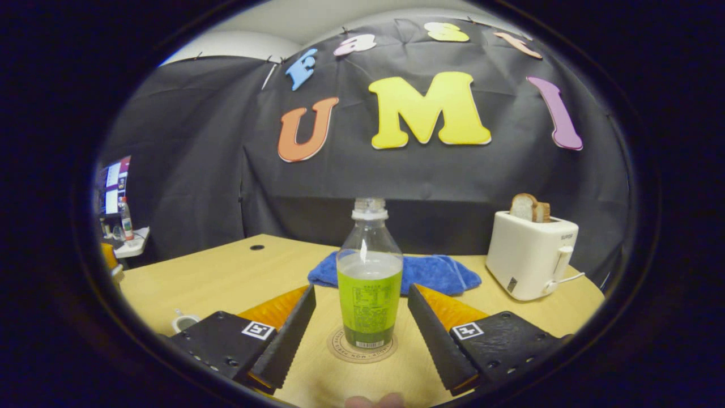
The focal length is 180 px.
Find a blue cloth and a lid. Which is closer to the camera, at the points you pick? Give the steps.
Blue cloth: at (434, 271), depth ≈ 36.8 cm
Lid: at (369, 210), depth ≈ 16.1 cm
Comparison: 16.1 < 36.8
Answer: lid
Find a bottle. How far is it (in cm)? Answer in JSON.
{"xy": [369, 254], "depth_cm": 14.8}
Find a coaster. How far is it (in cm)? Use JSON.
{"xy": [338, 344], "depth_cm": 17.7}
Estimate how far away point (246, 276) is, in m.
0.360
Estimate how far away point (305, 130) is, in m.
0.649
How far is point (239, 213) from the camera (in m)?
0.856
